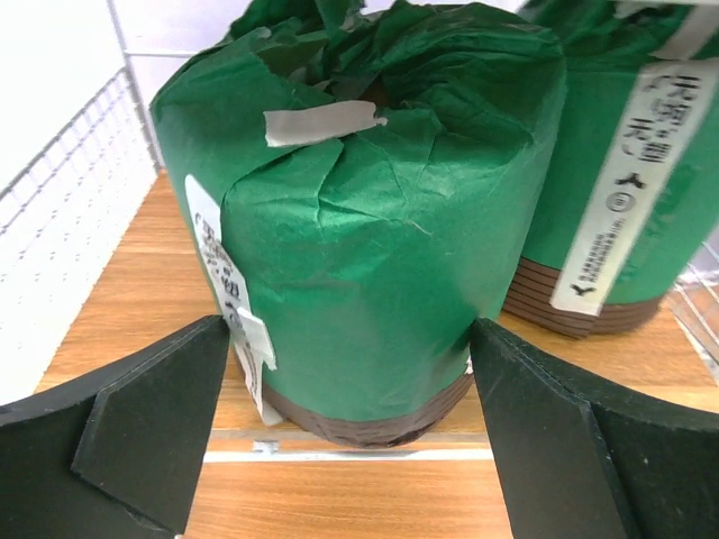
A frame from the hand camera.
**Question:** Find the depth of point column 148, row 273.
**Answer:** Depth: 22.5 cm.

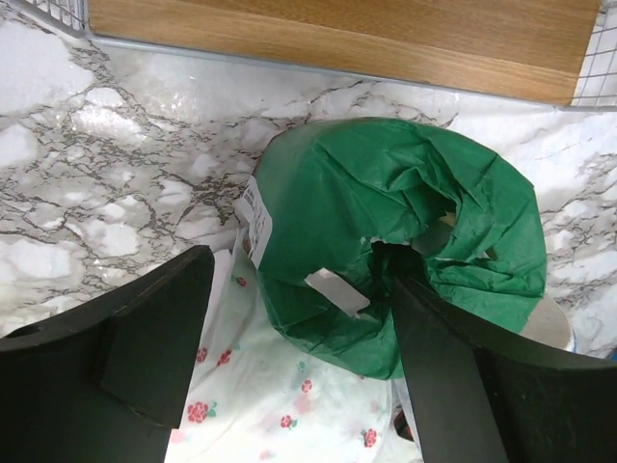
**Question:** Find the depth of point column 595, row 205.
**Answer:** Depth: 30.0 cm.

